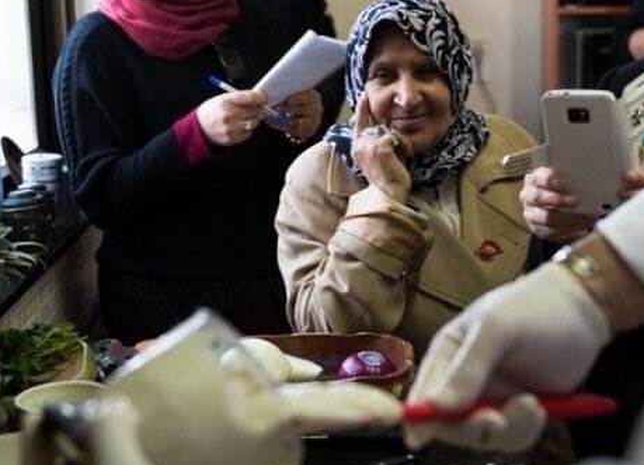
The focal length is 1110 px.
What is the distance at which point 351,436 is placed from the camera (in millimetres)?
1277

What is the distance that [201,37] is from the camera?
100 inches

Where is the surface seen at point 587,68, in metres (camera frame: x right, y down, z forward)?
(0.91, -0.56, 3.75)

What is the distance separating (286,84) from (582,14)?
1775 mm

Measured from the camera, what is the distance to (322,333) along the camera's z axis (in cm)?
165

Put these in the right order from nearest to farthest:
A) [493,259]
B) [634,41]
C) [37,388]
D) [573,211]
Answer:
[37,388] → [573,211] → [493,259] → [634,41]

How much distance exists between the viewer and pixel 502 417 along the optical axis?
812 mm

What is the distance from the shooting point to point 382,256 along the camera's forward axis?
1740 mm

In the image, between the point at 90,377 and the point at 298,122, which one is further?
the point at 298,122

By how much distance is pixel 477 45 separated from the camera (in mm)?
4115

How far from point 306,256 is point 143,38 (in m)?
0.86

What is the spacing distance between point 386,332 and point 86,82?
99cm

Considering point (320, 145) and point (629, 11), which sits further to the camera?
point (629, 11)

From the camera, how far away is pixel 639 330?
156 cm

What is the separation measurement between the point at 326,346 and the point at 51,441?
852mm

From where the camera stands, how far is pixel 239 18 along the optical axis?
2.67 m

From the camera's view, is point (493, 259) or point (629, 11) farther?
point (629, 11)

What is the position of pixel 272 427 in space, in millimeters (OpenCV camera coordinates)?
(-33, 130, 747)

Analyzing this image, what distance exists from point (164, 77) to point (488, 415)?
183 centimetres

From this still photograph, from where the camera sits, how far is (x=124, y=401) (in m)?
0.77

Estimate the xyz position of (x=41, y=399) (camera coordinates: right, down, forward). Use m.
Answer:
(-0.32, 0.19, 1.29)

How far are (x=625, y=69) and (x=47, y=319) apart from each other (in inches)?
53.7

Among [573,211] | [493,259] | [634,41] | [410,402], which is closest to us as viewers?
[410,402]
